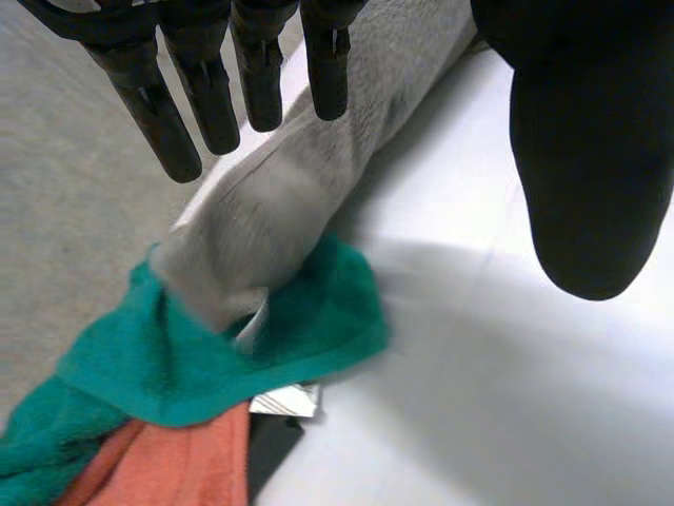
Input: How far is the green cloth at pixel <212, 359> to the point at <452, 408>?
Output: About 17.6 centimeters apart.
Input: How far is the point at <349, 466> to the point at <237, 450>?
Output: About 7.0 centimeters apart.
Input: How far is the point at <464, 171> to the point at <60, 93>?
Output: About 54.7 centimeters apart.
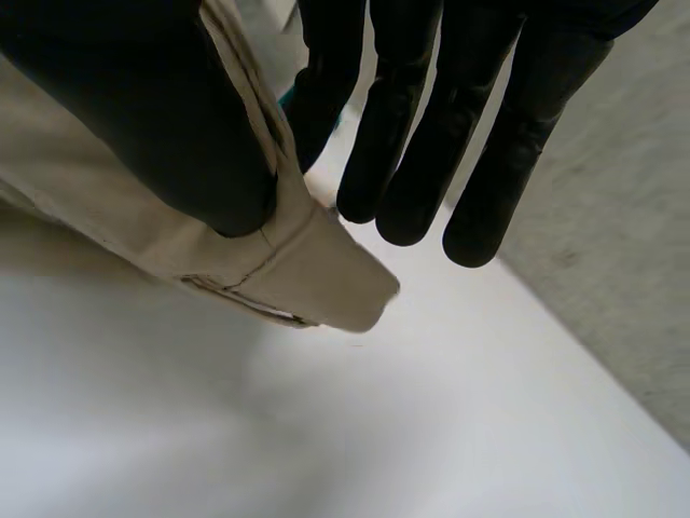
Input: How far is the point at <647, 325> to the point at <23, 365>?
Output: About 63.3 centimeters apart.
Input: How far is the point at <658, 399> to the point at <591, 307>?
Output: About 13.3 centimeters apart.
Input: How far is the point at <688, 378> to the point at <232, 445>?
Output: About 55.3 centimeters apart.
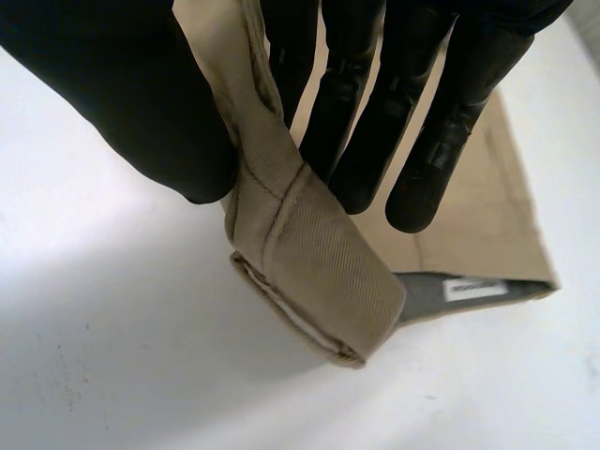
Input: How far is the point at <443, 354> to the point at <325, 415>?
Output: About 11.1 centimeters apart.
Input: How far is the point at <67, 142> to the point at <247, 304>?
Output: About 14.4 centimeters apart.
Input: How far is the point at <22, 194> to the point at <578, 386>?
Output: About 46.0 centimeters apart.
